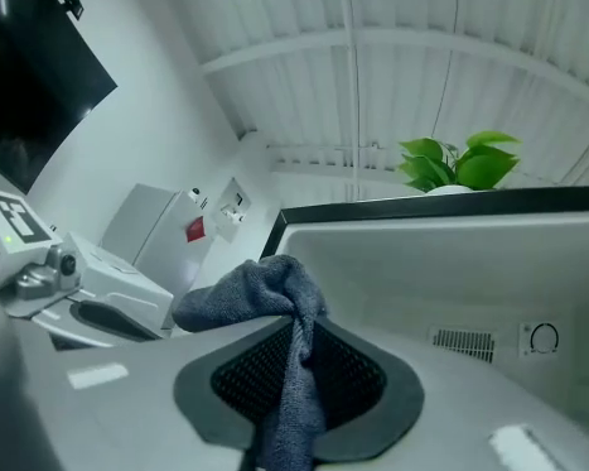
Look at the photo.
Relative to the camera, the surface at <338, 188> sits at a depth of 279.6 centimeters.
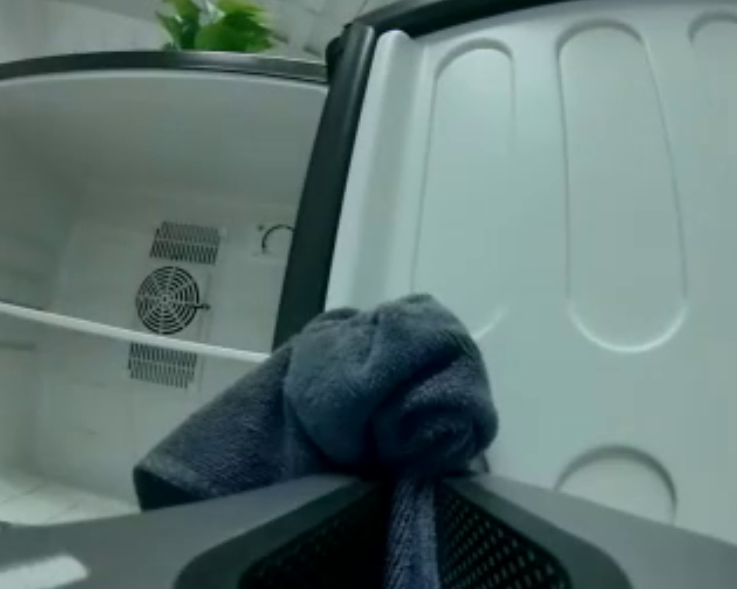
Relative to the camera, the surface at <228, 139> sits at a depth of 31.0 centimeters.
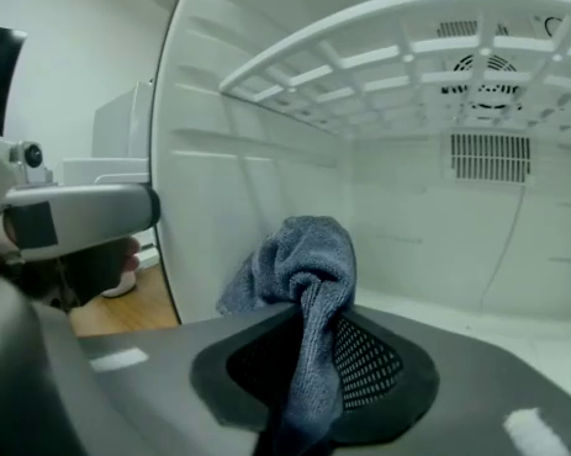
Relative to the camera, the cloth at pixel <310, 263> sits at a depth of 10.1 centimeters.
